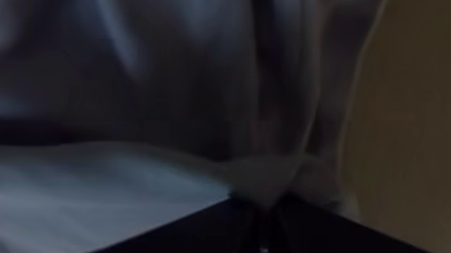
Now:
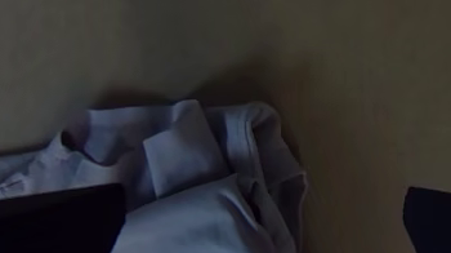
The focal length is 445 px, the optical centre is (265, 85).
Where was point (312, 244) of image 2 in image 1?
[365, 125]
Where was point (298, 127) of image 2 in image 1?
out of view
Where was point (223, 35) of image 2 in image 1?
out of view
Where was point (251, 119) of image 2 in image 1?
out of view
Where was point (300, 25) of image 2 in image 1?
out of view
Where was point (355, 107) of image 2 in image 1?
out of view
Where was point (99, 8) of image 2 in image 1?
out of view
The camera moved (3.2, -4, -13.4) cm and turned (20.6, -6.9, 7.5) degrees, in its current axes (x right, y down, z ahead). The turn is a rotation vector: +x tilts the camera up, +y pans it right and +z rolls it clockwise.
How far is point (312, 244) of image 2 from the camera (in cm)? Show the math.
Same point in image 1: (365, 125)
Lens distortion: too large to triangulate
Estimated depth ~ 27.9 cm
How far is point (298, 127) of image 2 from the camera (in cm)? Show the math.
Same point in image 1: out of view, so can't triangulate
Estimated depth ~ 28.3 cm
